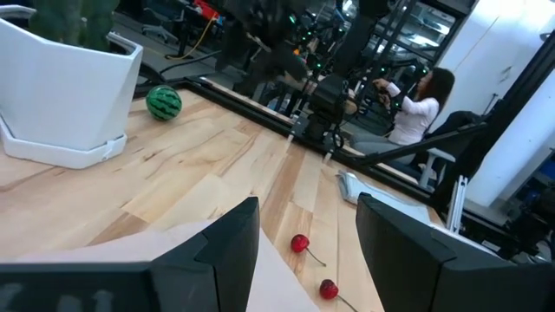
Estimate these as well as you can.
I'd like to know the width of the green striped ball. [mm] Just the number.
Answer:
58
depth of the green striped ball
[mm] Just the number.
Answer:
502
